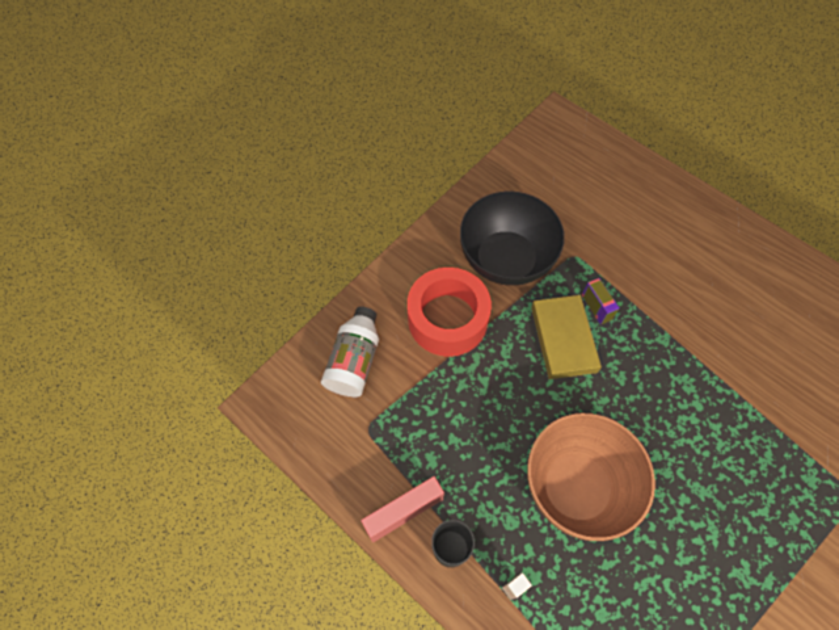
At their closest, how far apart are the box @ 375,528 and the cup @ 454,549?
3.0cm

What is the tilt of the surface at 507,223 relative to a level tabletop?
47°

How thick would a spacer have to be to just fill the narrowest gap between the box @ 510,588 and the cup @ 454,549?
4.8cm

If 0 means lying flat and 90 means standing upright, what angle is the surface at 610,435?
72°

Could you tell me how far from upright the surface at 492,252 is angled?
90°

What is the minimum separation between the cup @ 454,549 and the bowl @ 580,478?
7.9cm

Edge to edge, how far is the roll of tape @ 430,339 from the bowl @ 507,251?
0.7cm

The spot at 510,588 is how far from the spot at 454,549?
9.1cm

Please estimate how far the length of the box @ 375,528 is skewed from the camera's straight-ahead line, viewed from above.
60°

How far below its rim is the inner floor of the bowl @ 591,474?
6.7cm

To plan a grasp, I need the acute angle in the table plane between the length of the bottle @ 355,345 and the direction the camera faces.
15°

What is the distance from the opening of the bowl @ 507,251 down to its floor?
5.7cm

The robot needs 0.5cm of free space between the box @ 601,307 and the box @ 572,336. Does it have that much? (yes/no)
yes

